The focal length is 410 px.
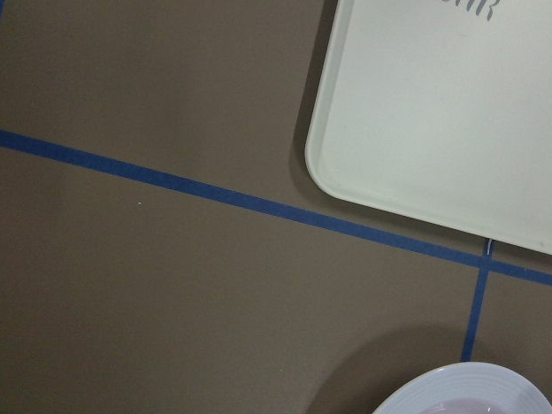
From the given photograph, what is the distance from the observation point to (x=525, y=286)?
14.27 inches

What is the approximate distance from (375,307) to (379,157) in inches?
4.62

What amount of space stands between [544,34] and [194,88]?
1.034ft

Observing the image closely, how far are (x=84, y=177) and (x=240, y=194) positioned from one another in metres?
0.10

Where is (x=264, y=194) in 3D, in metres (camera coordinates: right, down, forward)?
(-0.009, -0.009, 0.300)

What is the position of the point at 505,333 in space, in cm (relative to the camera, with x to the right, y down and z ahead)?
(20.1, 11.1, 35.7)

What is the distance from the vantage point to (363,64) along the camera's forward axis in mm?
316

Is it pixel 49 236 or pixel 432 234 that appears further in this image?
pixel 432 234

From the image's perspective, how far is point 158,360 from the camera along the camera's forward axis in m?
0.28

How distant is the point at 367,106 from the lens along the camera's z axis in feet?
1.04

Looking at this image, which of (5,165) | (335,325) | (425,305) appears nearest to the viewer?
(5,165)

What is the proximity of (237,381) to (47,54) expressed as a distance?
0.25m

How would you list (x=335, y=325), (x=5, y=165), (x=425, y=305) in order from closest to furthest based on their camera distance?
(x=5, y=165), (x=335, y=325), (x=425, y=305)

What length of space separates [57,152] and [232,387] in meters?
0.20

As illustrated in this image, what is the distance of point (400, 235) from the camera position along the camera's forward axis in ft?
1.08

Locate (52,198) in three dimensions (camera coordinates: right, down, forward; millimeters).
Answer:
(-142, -5, 263)

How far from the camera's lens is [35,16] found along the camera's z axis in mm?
260

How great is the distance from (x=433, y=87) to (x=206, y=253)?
0.22 m

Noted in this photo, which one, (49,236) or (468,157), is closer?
(49,236)

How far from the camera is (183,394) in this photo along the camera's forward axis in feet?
0.93

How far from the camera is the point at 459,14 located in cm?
34.0

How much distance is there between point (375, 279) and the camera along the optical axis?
0.32 meters

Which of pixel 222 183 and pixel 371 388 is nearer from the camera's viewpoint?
pixel 222 183
